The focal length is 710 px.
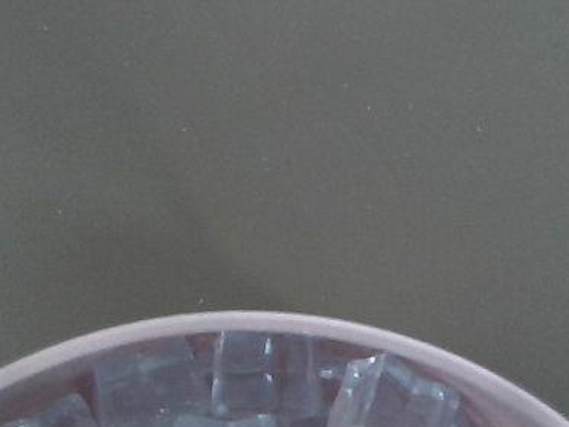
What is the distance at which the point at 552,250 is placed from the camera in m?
0.23

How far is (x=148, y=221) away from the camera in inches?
9.09

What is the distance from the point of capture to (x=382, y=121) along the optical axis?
0.23 m

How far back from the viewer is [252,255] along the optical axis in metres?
0.23

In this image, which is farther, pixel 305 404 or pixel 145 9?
pixel 145 9

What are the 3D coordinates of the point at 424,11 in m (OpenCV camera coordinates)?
(0.046, -0.066, 0.227)

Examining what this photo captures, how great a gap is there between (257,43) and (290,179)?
0.04 metres

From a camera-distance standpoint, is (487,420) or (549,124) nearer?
(487,420)

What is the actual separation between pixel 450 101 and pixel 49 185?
0.13 meters

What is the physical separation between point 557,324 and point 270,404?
109mm

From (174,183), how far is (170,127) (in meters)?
0.02

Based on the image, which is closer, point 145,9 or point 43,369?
point 43,369

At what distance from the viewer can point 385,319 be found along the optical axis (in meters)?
0.23

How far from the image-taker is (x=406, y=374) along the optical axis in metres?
0.17

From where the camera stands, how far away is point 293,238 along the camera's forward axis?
22.9cm

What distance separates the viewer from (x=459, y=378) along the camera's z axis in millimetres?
168

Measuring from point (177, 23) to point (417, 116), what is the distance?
8.3cm

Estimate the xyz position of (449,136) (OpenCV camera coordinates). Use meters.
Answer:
(0.053, -0.025, 0.227)

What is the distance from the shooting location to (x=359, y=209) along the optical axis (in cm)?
22.9

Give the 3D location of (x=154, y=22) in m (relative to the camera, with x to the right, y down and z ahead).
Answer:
(-0.042, -0.062, 0.230)

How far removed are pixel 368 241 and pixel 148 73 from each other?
90mm
